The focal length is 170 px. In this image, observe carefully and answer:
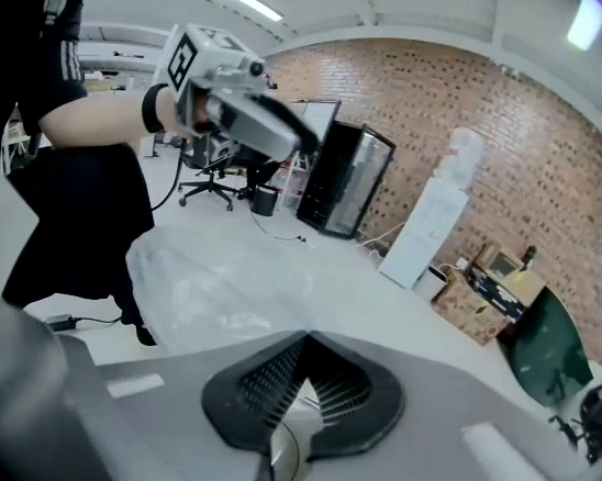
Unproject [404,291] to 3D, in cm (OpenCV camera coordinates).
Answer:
(81.5, 39.6, 112.8)

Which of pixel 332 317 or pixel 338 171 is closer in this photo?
pixel 332 317

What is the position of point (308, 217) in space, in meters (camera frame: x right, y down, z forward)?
(0.074, -0.237, 1.722)

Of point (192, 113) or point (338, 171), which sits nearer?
point (192, 113)

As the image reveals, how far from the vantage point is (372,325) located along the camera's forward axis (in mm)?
737

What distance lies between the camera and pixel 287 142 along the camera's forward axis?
128 millimetres

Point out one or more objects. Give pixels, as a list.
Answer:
- film (204, 281)

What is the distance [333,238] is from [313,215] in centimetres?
31.4

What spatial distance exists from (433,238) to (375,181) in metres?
0.78

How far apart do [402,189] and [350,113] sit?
104.8 centimetres

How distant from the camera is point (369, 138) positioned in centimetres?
124.1

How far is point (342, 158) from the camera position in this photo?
1.39 meters

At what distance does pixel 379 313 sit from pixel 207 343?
2.812 feet

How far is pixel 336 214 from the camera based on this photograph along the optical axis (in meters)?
1.57

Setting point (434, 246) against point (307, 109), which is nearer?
point (434, 246)

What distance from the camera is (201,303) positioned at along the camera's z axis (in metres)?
0.57

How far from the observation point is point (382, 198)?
1.56 metres

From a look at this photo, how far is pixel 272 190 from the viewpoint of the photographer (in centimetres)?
150.5
